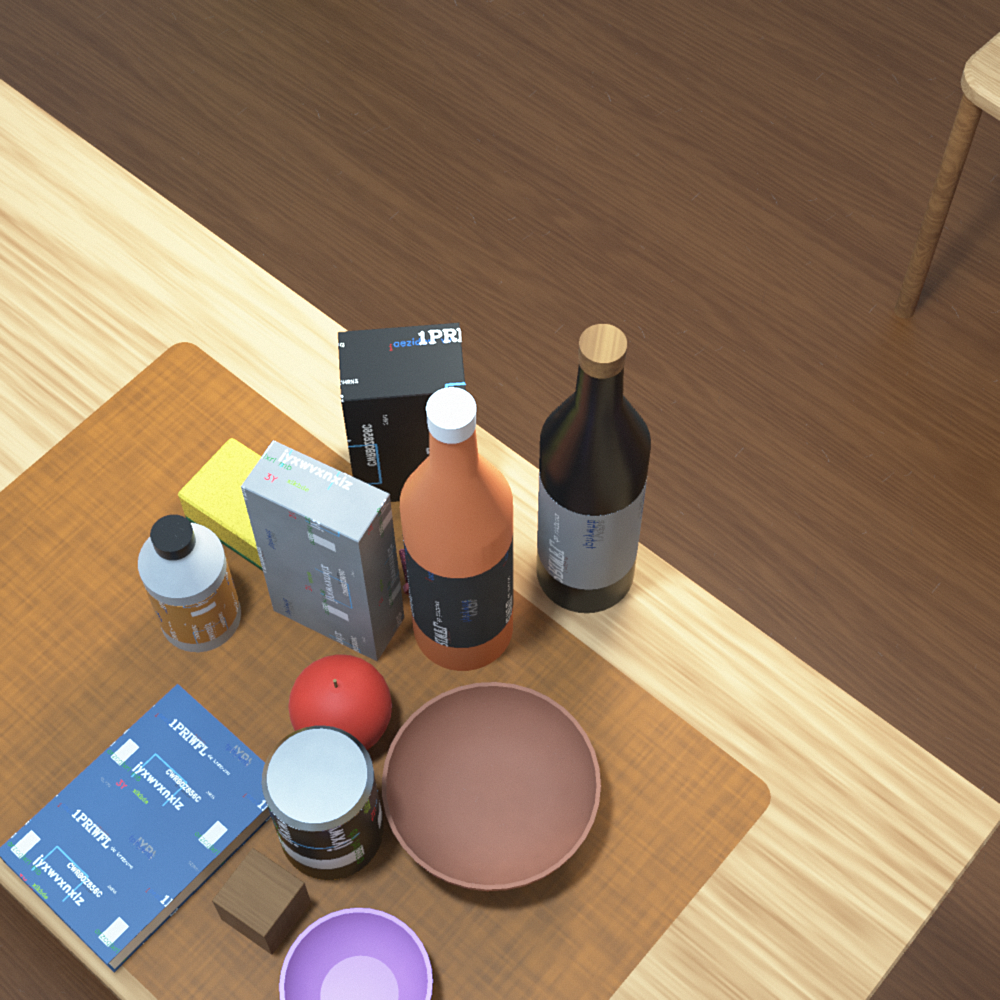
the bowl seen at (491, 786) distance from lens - 1.24 meters.
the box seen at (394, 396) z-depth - 1.24 meters.
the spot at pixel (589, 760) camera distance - 1.21 meters.
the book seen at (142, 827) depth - 1.21 meters.
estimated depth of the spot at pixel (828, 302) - 2.42 meters.
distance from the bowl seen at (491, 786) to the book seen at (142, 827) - 0.25 meters.
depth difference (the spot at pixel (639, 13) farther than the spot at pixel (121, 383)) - 1.28 meters.
